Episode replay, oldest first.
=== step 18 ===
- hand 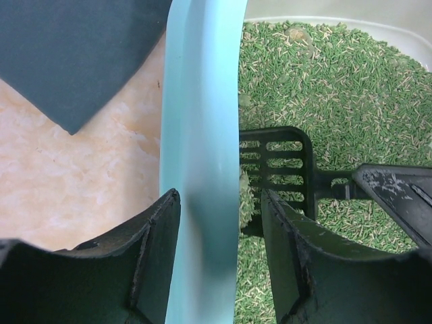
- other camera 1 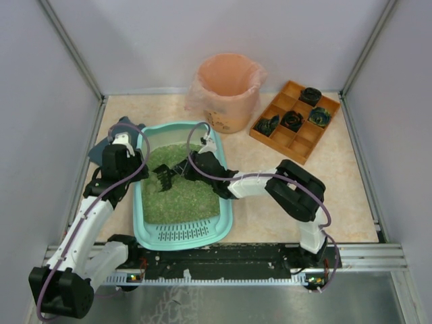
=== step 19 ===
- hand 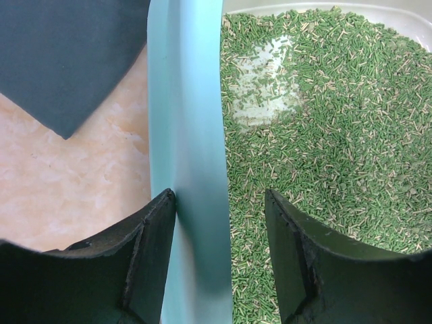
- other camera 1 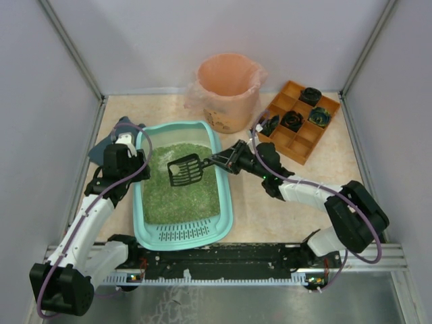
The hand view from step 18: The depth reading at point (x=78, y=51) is 23.8 centimeters.
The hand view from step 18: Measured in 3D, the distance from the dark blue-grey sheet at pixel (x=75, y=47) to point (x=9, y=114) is 9.6 centimeters.
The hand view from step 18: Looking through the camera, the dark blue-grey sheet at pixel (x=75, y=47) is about 23.7 centimeters away.
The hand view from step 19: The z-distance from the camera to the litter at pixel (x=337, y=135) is 26.5 centimeters.
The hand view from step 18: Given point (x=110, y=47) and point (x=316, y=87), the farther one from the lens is point (x=316, y=87).
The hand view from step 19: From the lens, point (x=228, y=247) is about 11.3 centimeters away.
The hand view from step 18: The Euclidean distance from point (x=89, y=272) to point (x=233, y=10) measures 12.0 centimeters.
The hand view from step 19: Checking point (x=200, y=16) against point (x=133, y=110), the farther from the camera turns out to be point (x=133, y=110).
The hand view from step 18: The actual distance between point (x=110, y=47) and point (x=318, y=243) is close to 24.8 centimeters.
